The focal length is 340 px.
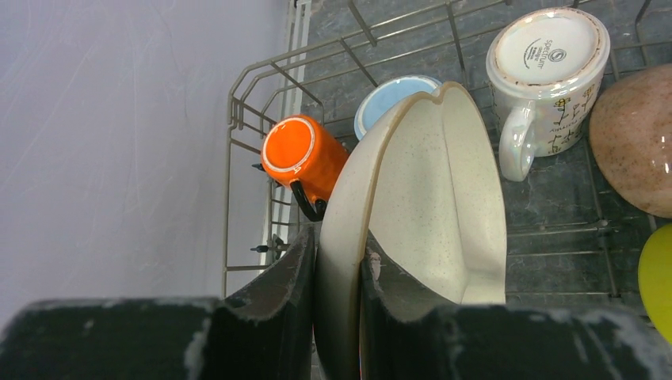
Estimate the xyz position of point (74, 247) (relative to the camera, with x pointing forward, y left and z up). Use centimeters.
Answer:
(33.7, 26.5, -5.6)

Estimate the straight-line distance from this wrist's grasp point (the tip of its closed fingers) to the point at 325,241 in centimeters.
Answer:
3.6

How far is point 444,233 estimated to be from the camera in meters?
0.18

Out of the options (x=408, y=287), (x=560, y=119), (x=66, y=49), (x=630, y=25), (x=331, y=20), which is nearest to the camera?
(x=408, y=287)

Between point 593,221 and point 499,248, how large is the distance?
0.20m

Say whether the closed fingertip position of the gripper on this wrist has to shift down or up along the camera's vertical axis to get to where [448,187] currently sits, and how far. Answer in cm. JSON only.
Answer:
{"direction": "up", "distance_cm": 2.1}

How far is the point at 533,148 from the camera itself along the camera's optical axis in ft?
1.09

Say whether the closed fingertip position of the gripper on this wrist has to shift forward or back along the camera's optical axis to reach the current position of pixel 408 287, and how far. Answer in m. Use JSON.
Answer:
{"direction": "back", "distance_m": 0.067}

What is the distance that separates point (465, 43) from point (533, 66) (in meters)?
0.21

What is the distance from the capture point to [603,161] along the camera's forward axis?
280mm

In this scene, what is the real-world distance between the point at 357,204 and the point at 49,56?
366 mm

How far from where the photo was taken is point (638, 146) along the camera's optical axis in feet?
0.84

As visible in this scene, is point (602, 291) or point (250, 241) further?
point (250, 241)

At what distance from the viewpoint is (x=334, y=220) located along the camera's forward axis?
113 mm

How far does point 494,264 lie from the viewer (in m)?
0.24

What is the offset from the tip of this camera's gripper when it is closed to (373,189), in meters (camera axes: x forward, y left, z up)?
(-0.040, -0.012, 0.019)

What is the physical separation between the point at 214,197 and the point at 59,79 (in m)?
0.23

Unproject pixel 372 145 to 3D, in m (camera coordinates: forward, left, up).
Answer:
(0.119, -0.011, 0.016)

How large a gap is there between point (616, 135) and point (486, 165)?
0.12m

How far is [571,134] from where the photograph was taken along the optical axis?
318 millimetres

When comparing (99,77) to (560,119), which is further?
(99,77)

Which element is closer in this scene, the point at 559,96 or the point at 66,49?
the point at 559,96

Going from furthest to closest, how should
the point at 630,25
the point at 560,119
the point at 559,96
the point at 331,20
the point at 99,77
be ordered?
the point at 331,20 > the point at 630,25 > the point at 99,77 > the point at 560,119 > the point at 559,96

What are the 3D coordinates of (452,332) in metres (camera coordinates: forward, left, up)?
(0.032, -0.010, -0.013)

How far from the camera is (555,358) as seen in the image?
31 millimetres

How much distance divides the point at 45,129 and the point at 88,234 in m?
0.11

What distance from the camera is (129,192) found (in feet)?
1.27
